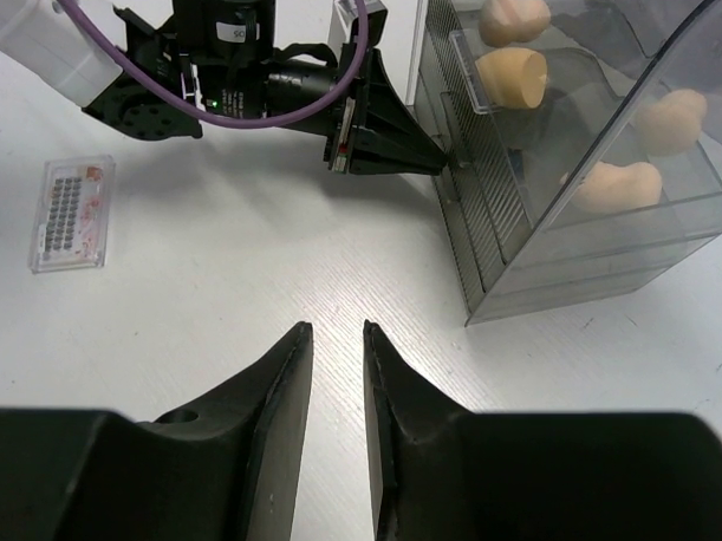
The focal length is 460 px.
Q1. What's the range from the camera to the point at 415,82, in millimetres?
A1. About 485 millimetres

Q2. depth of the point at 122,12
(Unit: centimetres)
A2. About 33.5 centimetres

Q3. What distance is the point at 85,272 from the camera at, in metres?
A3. About 0.411 metres

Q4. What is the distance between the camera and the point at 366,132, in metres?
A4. About 0.370 metres

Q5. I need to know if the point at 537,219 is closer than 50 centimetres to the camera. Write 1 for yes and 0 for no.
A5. 1

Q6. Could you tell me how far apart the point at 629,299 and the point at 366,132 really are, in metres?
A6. About 0.270 metres

